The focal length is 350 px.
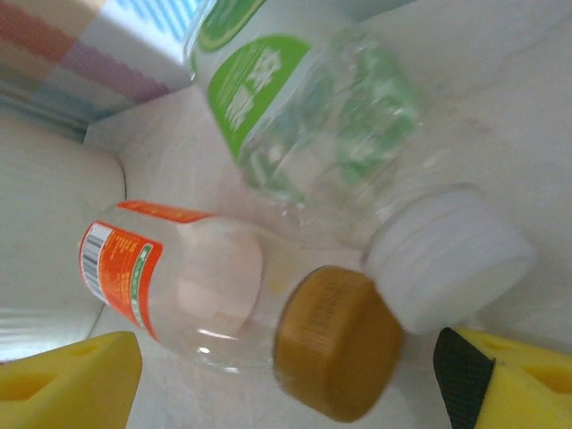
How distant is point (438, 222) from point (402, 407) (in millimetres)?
70

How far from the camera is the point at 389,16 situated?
149 millimetres

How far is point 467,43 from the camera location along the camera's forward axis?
0.395ft

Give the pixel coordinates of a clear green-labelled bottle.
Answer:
(304, 107)

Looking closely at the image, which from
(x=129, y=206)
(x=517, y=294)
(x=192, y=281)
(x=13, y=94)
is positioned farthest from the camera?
(x=13, y=94)

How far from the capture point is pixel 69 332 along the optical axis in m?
0.31

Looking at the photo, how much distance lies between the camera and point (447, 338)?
0.283 ft

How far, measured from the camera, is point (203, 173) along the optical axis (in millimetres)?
236

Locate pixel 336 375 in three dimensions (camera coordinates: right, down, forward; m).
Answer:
(0.013, 0.038, 0.082)

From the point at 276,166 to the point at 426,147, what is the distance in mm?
56

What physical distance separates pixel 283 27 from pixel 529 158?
0.265 ft

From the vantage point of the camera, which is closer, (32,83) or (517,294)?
(517,294)

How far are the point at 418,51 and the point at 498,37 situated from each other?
0.092 feet

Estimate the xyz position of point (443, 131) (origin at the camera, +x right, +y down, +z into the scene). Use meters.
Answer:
(0.055, -0.029, 0.120)

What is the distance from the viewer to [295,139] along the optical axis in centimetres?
10.3

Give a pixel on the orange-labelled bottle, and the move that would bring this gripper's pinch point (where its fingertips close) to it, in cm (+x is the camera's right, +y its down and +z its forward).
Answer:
(180, 286), offset (-3.5, -1.1, 2.4)

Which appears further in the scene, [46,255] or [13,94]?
[13,94]

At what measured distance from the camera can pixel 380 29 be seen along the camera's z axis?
0.15 m

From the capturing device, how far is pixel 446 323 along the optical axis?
0.08 metres
